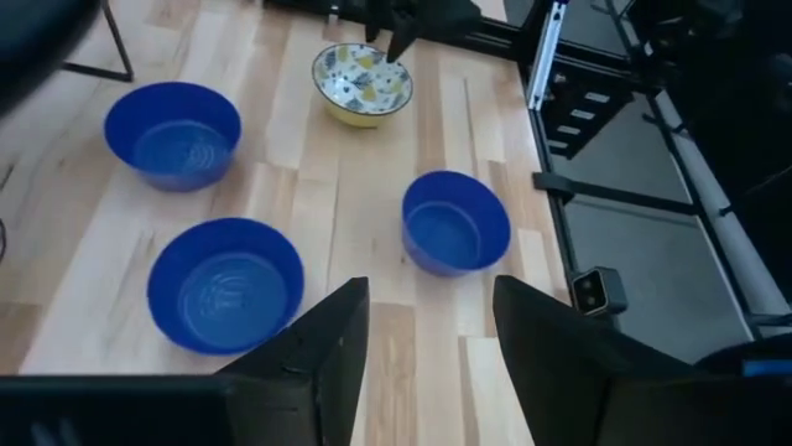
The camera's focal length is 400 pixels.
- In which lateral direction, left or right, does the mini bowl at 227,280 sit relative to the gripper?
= left
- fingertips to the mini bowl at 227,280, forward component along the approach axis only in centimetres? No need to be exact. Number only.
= 23
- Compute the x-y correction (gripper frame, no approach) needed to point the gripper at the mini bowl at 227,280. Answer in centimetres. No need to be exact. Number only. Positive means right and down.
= [-17, 12]
